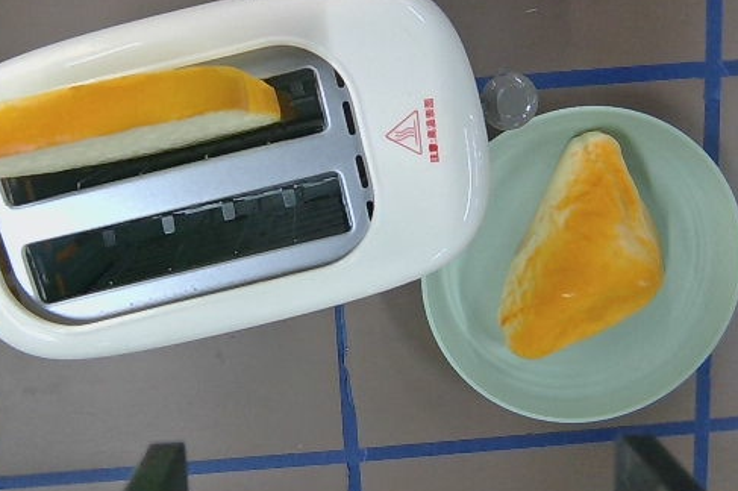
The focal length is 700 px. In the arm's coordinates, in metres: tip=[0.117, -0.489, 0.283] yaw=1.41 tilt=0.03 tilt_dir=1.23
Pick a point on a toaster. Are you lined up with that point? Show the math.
Toaster: at (326, 206)
Going straight down, the gripper lands at: (364, 302)
Gap right in the picture: about -0.015 m
Gap up in the picture: about 0.036 m
Picture right, in the arm's axes = (cos(yaw), sin(yaw)) = (cos(1.41), sin(1.41)) = (0.160, 0.987)
Picture up, in the arm's axes = (-sin(yaw), cos(yaw)) = (-0.987, 0.160)
Move = gap right * picture right + gap up * picture up = -0.015 * (0.160, 0.987) + 0.036 * (-0.987, 0.160) = (-0.038, -0.009) m
New position = tip + move = (0.117, -0.489) + (-0.038, -0.009) = (0.079, -0.498) m
Distance to move = sqrt((-0.038)^2 + (-0.009)^2) = 0.039 m
Lined up (within 0.02 m)? 0.039 >= 0.02, so no
